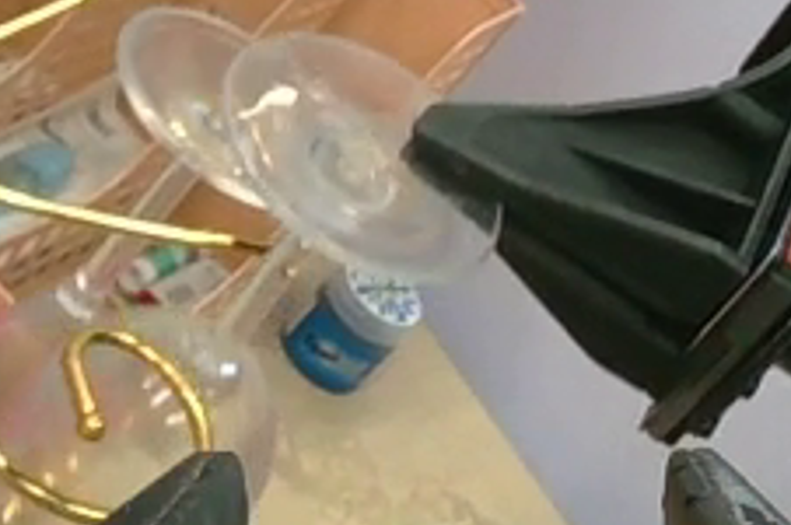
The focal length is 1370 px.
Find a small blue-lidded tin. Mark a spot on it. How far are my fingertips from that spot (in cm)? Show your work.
Where the fingertips would meet: at (453, 475), depth ≈ 14.8 cm
Small blue-lidded tin: at (358, 320), depth ≈ 85.4 cm
Ahead = object depth - fingertip depth = 85.4 - 14.8 = 70.6 cm
Right of the fingertips ≈ -9.8 cm
Down from the fingertips ≈ 2.1 cm
Straight-line distance = √(ahead² + right² + down²) = √(70.6² + (-9.8)² + 2.1²) = 71.3 cm
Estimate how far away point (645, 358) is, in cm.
32.1
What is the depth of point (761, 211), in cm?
31.1
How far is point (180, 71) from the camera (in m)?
0.33
